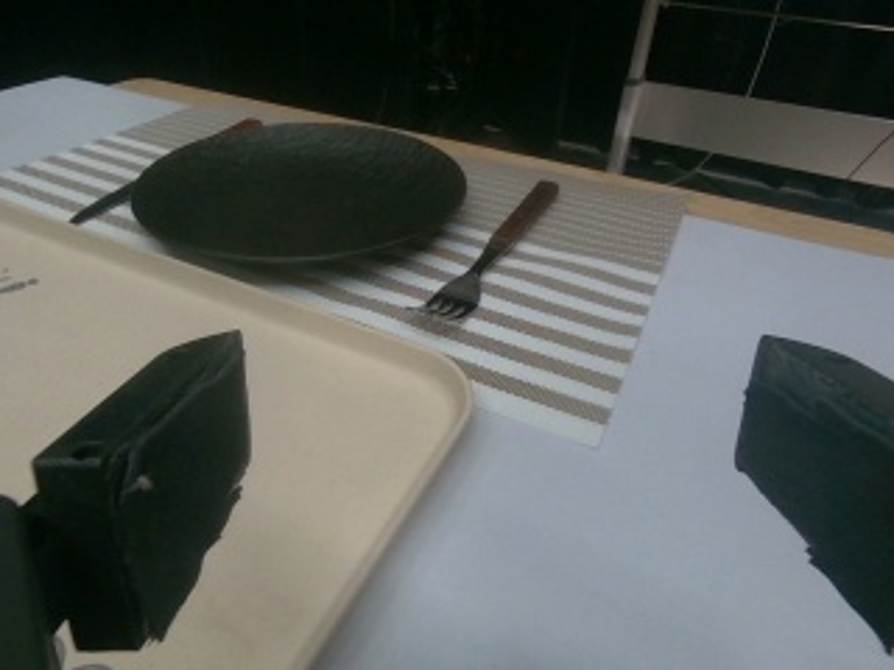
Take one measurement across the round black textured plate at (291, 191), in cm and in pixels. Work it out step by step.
Physical span ≈ 20.4 cm
Edges: (135, 192), (465, 192)
Span in the image = 465 - 135 = 330 px
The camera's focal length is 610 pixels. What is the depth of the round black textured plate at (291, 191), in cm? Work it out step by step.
Depth = focal length × physical span / span in the image = 610 × 20.4 / 330 = 37.7 cm
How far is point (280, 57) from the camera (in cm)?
153.9
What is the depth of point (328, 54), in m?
1.526
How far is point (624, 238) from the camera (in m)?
0.392
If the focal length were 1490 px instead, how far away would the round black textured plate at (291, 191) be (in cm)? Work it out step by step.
Depth = focal length × physical span / span in the image = 1490 × 20.4 / 330 = 92.1 cm
